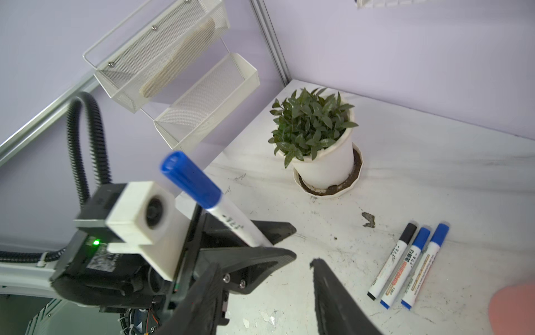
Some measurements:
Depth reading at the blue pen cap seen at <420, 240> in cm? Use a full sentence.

The distance between the lens and the blue pen cap seen at <420, 240> is 30.7 cm.

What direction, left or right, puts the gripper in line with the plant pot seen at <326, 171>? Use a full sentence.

To bring the tool in line with the plant pot seen at <326, 171>, nudge it right.

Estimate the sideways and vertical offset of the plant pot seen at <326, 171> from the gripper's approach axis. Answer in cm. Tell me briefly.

Shift 12.5 cm to the right and 9.4 cm down.

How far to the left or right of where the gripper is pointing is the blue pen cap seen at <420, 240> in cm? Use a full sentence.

Measured left/right from the fingertips, the blue pen cap seen at <420, 240> sits 25.9 cm to the right.

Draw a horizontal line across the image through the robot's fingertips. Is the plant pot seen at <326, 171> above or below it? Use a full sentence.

In the image, the plant pot seen at <326, 171> is above the robot's fingertips.

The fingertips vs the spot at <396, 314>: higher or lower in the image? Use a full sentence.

In the image, the fingertips appear higher than the spot at <396, 314>.

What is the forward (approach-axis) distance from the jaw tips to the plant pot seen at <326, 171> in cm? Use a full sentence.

The gripper's remaining advance to be level with the plant pot seen at <326, 171> is 26.0 cm.

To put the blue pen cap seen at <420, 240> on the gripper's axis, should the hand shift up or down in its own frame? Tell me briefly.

The gripper should go down.

